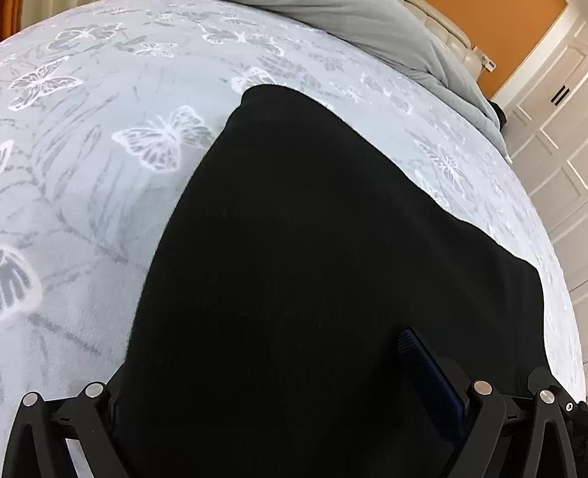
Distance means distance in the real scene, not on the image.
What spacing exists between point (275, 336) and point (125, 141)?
0.15 m

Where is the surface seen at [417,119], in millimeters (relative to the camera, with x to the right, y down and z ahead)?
(228, -223, 426)

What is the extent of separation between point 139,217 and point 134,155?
4.9 cm

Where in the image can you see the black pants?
[309,269]

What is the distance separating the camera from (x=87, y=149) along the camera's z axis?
126 mm

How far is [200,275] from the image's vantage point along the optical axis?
9.2cm

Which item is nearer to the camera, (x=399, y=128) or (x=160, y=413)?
(x=160, y=413)

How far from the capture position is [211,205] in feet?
0.36

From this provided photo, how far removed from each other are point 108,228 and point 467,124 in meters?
1.16

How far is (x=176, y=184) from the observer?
140 millimetres

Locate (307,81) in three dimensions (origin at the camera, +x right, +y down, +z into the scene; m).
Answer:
(0.018, -0.203, 0.305)

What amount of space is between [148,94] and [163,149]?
0.255 feet

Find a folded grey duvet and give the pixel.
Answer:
(331, 4)

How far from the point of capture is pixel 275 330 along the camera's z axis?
0.09 meters

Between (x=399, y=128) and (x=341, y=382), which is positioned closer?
(x=341, y=382)

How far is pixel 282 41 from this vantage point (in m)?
0.41

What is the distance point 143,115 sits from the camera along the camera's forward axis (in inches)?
6.30

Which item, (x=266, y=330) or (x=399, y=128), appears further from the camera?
(x=399, y=128)

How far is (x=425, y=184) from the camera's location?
0.27 meters
